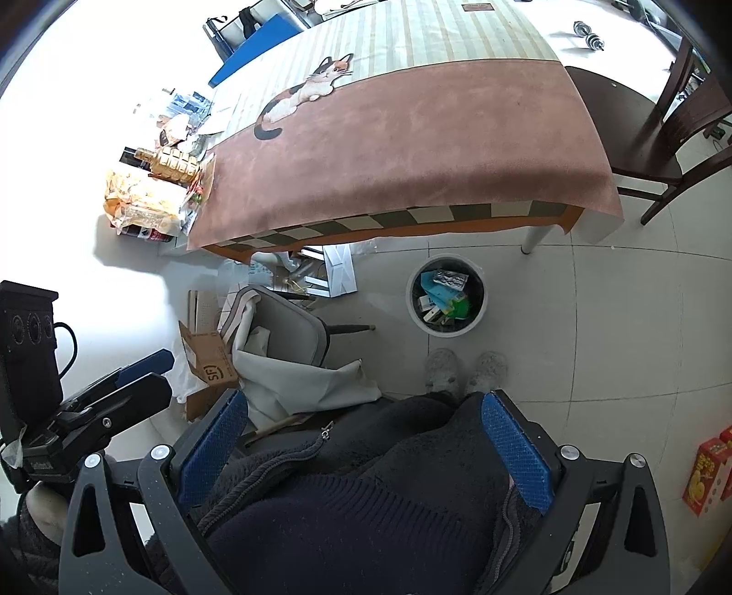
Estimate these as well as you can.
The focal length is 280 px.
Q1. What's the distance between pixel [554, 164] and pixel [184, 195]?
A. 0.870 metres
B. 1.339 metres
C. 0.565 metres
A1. A.

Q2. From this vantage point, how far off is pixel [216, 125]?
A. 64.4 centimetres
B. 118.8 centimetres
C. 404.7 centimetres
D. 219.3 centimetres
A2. A.

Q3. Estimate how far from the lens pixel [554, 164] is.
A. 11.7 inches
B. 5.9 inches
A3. A.

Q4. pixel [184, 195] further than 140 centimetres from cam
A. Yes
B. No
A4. B.

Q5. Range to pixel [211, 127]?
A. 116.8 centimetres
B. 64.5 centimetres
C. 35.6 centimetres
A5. B.

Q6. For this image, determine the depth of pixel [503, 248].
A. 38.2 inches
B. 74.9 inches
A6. A.

